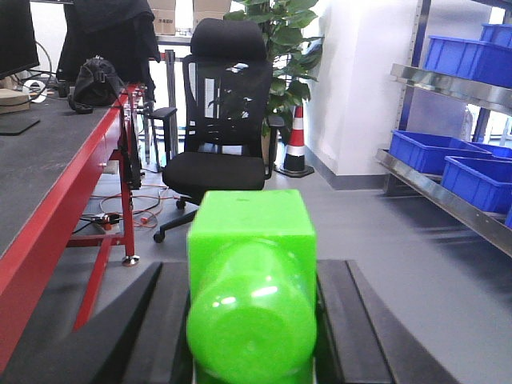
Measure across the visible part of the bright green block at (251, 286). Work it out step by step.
Physical size ≈ 3.0 cm
Edge pixels: (190, 286), (317, 286)
Size in the image = 317 - 190 = 127 px
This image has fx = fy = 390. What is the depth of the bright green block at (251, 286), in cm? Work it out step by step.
Distance = focal length × physical size / size in the image = 390 × 3.0 / 127 = 9.2 cm
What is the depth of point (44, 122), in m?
1.084
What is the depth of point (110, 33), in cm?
228.5
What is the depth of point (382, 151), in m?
2.881
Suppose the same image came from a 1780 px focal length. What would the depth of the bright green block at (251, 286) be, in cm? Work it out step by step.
Distance = focal length × physical size / size in the image = 1780 × 3.0 / 127 = 42.0 cm
